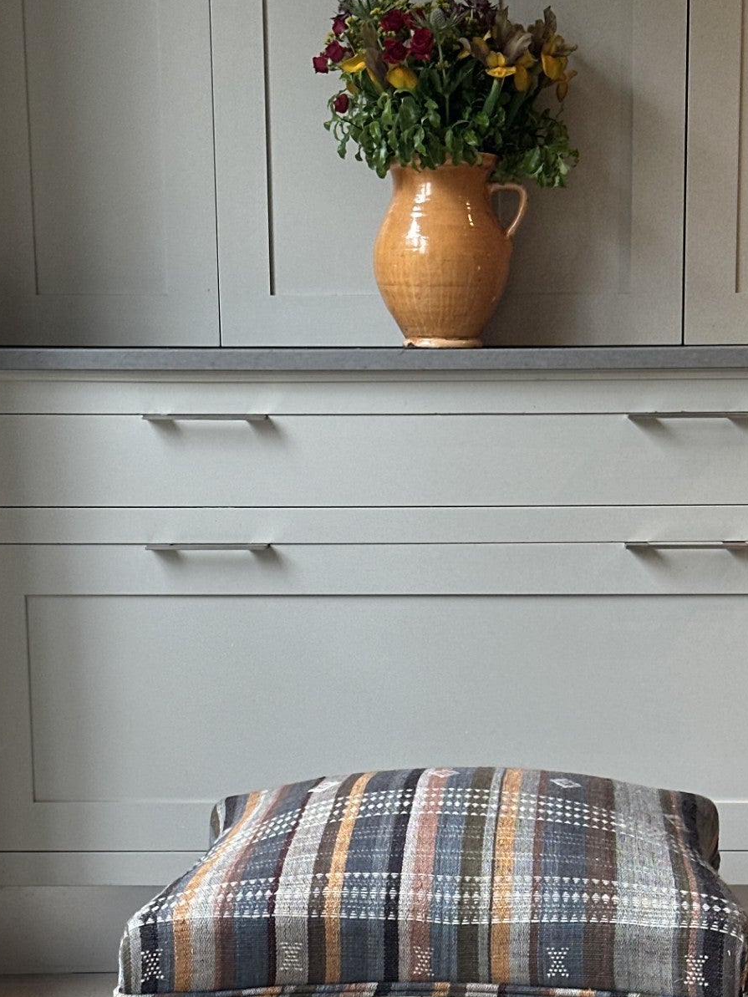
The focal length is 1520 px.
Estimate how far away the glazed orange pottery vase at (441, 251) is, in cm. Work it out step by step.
Edges: (448, 164), (447, 347)
Real span ≈ 30.0 cm
Span in pixels = √((448 − 447)² + (347 − 164)²) = 183 px
Depth = focal length × real span ÷ span in pixels = 1520 × 30.0 ÷ 183 = 249.2 cm
